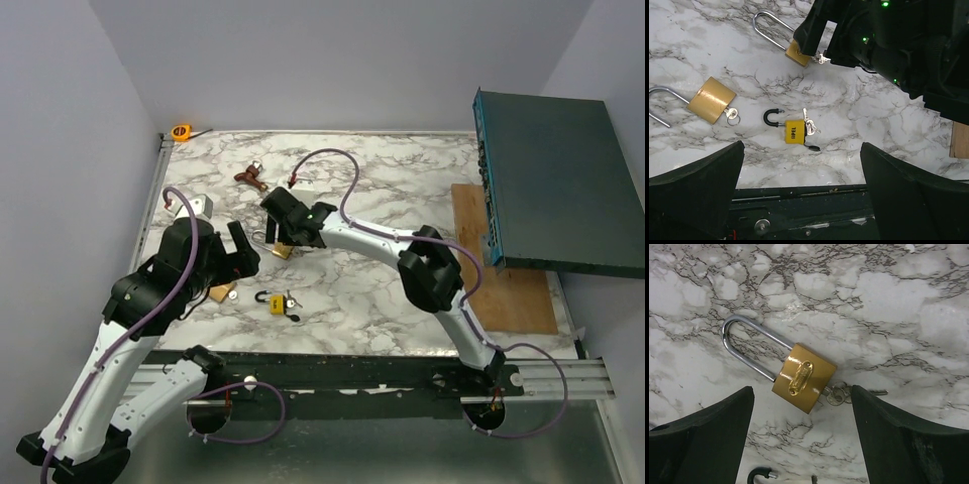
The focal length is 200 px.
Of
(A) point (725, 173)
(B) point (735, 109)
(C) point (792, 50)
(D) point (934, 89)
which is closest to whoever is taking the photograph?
(A) point (725, 173)

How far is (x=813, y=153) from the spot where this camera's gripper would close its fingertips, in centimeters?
26.6

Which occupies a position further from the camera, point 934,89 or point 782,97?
point 782,97

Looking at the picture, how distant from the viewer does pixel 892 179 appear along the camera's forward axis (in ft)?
0.31

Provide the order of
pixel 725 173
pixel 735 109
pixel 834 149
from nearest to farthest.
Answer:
1. pixel 725 173
2. pixel 735 109
3. pixel 834 149

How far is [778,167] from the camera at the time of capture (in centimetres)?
38.7

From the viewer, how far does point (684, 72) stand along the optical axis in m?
0.33

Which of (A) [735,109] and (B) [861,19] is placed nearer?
(B) [861,19]

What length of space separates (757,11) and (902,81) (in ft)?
1.00

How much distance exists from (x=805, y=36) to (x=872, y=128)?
0.891 feet

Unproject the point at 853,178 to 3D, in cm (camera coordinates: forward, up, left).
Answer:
(44.6, -12.7, -9.8)

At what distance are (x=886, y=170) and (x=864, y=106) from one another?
1.187 feet

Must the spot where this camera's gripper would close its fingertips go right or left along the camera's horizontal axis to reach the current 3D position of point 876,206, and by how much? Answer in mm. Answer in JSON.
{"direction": "right", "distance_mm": 46}

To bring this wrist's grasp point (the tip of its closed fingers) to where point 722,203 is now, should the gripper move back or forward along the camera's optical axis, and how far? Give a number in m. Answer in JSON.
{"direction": "back", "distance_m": 0.035}

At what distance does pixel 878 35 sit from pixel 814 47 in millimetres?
116

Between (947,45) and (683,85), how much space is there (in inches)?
14.42

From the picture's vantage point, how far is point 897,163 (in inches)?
4.00

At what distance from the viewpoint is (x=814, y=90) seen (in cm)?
40.7

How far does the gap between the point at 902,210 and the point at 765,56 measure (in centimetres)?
35.3

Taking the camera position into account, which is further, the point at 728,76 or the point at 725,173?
the point at 728,76

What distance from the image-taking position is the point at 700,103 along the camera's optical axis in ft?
1.06

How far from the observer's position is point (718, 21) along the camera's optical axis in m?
0.34

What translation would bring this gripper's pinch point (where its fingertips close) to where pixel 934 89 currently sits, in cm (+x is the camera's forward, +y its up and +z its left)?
(2.0, 4.7, -11.5)

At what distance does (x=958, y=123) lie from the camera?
21.42 inches

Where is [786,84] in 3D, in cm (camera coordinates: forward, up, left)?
(38.7, 7.4, 4.6)

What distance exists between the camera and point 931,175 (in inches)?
3.40

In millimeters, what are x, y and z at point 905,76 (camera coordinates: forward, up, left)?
(190, 45, -93)
